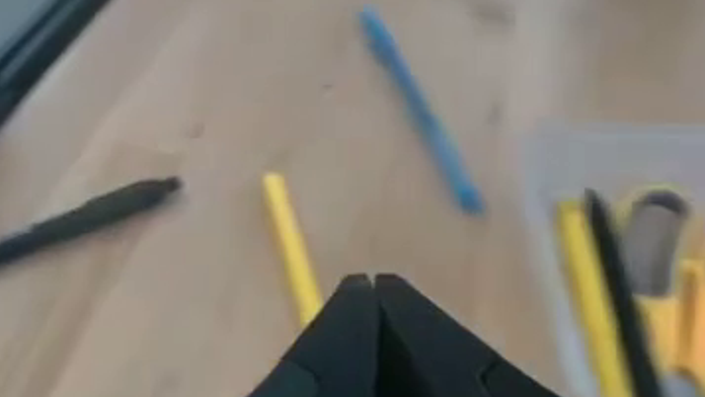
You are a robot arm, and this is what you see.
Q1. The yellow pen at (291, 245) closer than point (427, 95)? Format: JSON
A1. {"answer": true}

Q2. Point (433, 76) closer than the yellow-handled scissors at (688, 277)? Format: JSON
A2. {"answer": false}

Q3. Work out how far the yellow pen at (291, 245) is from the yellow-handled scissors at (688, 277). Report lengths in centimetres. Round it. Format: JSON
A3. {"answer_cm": 16}

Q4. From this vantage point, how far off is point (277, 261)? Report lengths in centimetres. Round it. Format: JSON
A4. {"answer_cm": 27}

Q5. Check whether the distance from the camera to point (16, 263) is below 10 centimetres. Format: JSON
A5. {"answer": false}

